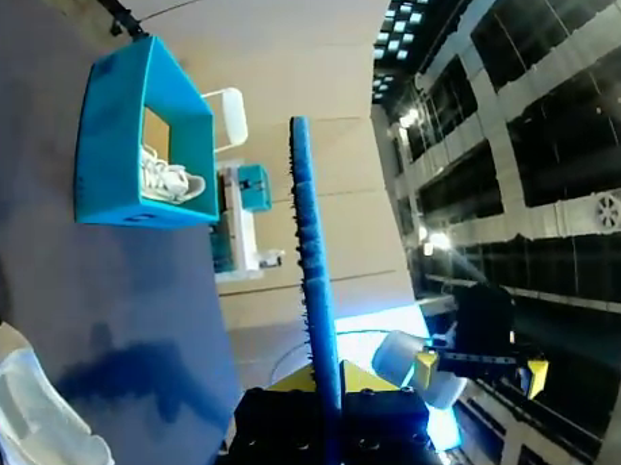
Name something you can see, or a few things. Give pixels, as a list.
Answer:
- insole (314, 272)
- shoe (33, 426)

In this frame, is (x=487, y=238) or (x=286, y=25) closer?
(x=286, y=25)

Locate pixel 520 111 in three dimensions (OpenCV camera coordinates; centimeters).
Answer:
(322.7, -199.8, 331.7)

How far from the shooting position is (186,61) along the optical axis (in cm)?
190.5

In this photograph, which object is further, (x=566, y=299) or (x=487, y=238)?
(x=487, y=238)

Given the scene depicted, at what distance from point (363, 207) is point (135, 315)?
86.74 inches

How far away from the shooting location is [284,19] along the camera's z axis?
5.572 feet

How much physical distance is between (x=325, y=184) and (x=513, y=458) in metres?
6.73

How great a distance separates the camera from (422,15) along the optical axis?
13.101 feet

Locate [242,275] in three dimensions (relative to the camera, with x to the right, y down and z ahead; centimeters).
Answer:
(-44.2, 27.2, 181.4)

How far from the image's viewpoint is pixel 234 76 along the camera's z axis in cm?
216.7

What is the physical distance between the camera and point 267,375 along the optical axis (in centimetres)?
205.0

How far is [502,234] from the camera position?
426.9 cm

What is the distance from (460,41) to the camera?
158.40 inches

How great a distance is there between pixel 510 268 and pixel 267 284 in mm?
4487

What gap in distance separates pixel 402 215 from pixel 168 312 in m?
6.89

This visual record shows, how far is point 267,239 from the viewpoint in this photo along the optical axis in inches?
92.57

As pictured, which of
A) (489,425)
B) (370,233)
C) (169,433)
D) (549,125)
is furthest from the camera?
(489,425)
